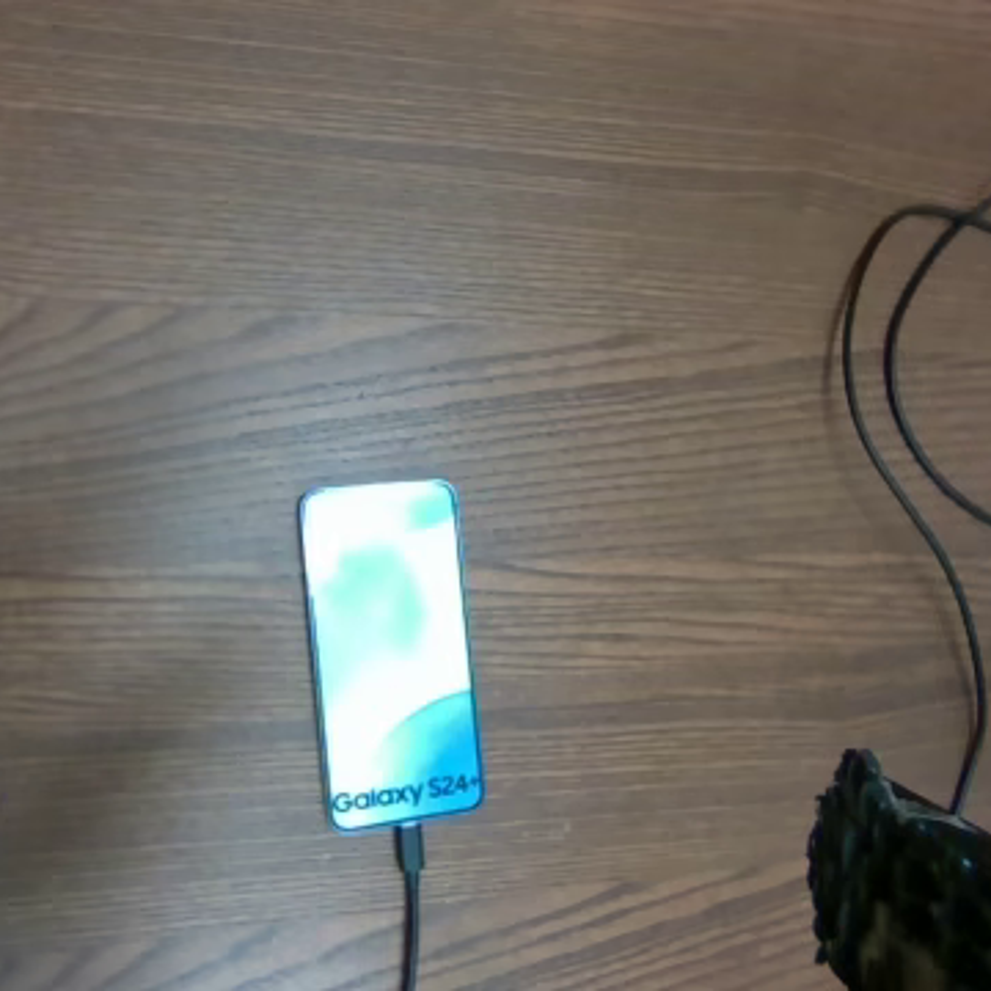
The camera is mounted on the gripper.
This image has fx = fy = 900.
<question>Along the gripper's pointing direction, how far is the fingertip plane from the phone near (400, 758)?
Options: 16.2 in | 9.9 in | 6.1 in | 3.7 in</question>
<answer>9.9 in</answer>
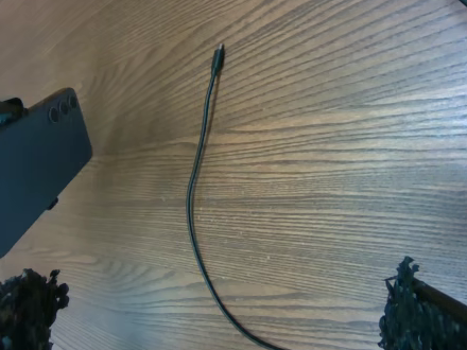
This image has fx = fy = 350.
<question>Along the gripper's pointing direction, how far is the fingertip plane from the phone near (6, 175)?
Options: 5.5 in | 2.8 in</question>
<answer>5.5 in</answer>
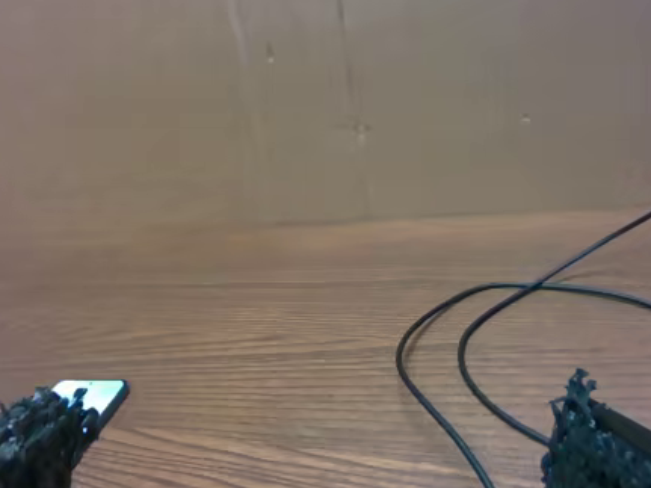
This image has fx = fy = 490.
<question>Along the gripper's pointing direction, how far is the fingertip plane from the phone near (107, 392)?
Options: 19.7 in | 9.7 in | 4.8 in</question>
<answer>9.7 in</answer>
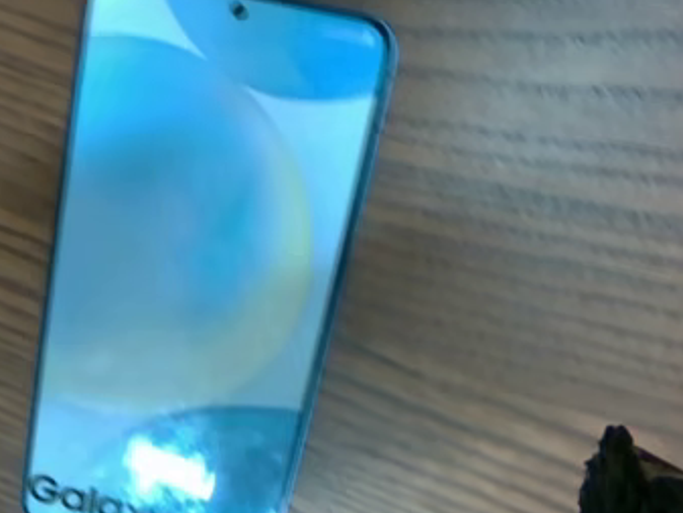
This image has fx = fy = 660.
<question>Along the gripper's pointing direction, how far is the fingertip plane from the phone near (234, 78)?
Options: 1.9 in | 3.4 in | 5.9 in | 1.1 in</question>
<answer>3.4 in</answer>
